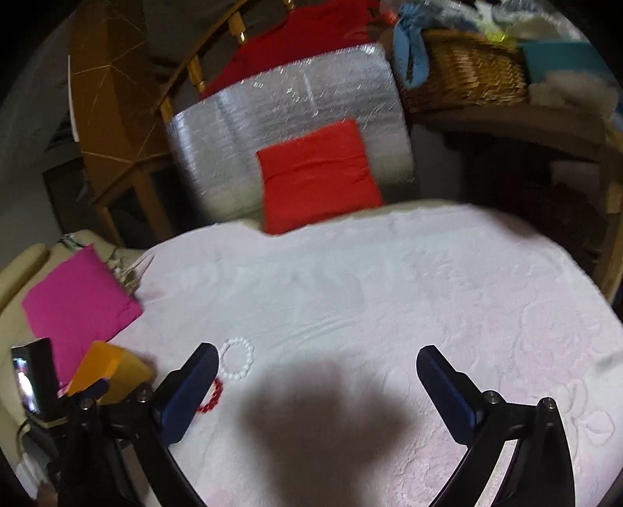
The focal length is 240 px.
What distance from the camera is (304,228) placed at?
0.642 metres

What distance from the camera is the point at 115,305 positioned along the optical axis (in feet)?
1.639

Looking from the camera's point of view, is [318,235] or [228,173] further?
[228,173]

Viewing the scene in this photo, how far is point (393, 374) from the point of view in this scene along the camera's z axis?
0.218 m

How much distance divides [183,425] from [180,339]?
1.212ft

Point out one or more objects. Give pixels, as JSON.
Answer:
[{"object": "white bracelet", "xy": [237, 358]}, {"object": "red bracelet", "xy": [213, 398]}, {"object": "box", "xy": [104, 370]}]

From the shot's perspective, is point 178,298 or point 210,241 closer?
point 178,298

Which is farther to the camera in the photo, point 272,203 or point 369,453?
point 272,203

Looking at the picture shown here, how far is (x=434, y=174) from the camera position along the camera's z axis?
85.8 centimetres

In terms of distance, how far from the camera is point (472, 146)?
2.434ft

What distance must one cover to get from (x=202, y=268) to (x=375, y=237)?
1.434 ft

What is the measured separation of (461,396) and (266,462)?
0.641 ft

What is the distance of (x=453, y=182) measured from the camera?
86.5 cm

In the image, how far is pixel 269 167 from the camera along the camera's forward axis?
0.839 m

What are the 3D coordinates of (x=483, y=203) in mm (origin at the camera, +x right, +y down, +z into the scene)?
(701, -295, 787)

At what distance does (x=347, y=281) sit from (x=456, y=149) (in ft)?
2.845

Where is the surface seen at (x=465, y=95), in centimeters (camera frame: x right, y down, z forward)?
(35.9, -42.9, 36.5)

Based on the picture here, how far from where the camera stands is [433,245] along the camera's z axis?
0.385m
